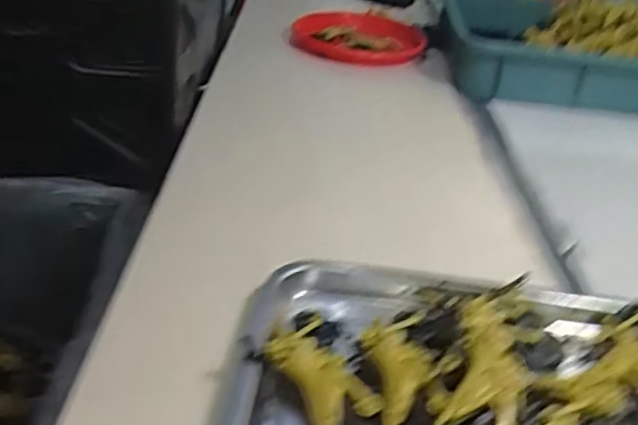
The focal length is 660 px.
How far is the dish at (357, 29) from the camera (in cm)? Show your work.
Opposite edges: (290, 31), (427, 43)
True size ≈ 25.2 cm
Size in the image = √((427 - 290)² + (43 - 31)²) = 138 px
Depth = focal length · true size / size in the image = 660 · 25.2 / 138 = 120.5 cm
